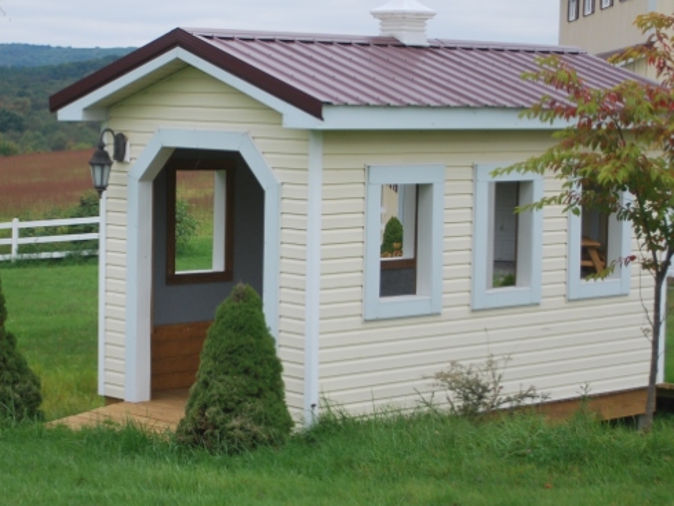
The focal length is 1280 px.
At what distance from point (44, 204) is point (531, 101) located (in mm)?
24148

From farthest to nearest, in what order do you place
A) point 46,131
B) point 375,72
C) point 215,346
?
point 46,131, point 375,72, point 215,346

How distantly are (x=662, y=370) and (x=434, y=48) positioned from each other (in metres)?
4.17

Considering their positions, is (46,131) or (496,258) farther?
(46,131)

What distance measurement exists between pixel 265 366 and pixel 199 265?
271 inches

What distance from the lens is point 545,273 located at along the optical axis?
11731 mm

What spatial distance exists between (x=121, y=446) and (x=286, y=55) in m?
3.58

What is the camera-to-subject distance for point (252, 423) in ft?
29.5

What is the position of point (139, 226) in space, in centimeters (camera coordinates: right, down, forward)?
(-172, -23, 1114)

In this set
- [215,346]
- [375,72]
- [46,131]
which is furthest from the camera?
[46,131]

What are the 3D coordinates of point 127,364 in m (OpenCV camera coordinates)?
(-1.85, 0.99, 11.25)

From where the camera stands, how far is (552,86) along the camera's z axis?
11.8 meters

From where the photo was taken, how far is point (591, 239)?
1269cm

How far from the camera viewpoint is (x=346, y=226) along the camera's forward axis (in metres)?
10.1

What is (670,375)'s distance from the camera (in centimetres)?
1426

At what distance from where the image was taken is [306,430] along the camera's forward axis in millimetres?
9778

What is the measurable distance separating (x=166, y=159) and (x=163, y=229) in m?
1.12

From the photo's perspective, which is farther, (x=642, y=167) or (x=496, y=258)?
(x=496, y=258)

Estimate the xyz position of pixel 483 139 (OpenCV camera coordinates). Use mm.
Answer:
(1257, -976, 11150)

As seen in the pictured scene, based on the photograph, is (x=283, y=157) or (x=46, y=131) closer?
(x=283, y=157)

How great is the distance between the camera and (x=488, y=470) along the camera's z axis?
27.8ft

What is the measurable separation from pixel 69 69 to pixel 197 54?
1976 inches

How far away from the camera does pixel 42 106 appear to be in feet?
179
